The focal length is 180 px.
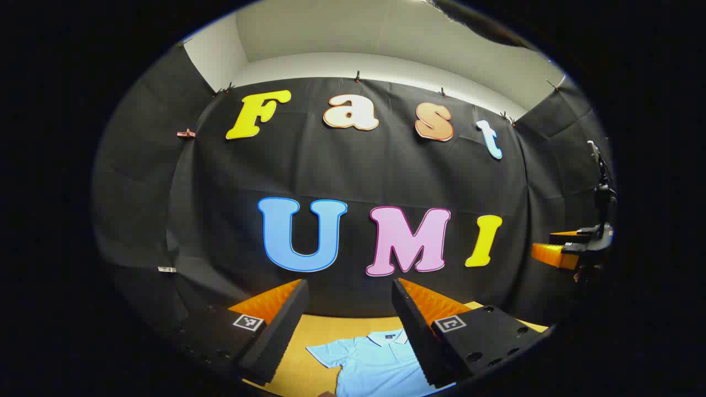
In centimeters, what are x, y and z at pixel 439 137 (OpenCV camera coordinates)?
(40.4, -33.7, 69.4)

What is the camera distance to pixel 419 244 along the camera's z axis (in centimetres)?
62.3

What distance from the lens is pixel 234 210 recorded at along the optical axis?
581 millimetres

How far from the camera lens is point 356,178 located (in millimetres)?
635

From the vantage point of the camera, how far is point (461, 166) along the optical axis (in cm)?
65.6

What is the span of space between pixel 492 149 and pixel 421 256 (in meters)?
0.737

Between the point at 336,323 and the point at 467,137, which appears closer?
the point at 336,323

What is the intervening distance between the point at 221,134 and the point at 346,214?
0.763 m

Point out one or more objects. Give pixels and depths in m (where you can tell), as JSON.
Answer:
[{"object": "black cloth wall", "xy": [353, 176], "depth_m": 0.635}, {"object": "wooden table", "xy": [325, 328], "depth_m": 0.554}, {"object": "light blue polo shirt", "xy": [372, 364]}]

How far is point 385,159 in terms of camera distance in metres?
0.656

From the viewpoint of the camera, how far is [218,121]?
644mm

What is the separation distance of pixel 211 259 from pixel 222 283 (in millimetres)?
135

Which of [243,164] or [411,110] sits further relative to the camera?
[411,110]

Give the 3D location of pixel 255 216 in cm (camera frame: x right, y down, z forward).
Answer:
(-36.9, 6.8, 58.6)

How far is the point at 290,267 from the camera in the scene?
0.585 m

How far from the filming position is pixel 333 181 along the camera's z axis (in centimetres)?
62.7

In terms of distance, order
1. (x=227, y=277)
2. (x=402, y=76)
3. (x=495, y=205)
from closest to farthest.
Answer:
(x=227, y=277) → (x=495, y=205) → (x=402, y=76)

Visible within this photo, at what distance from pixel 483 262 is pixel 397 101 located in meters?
1.027
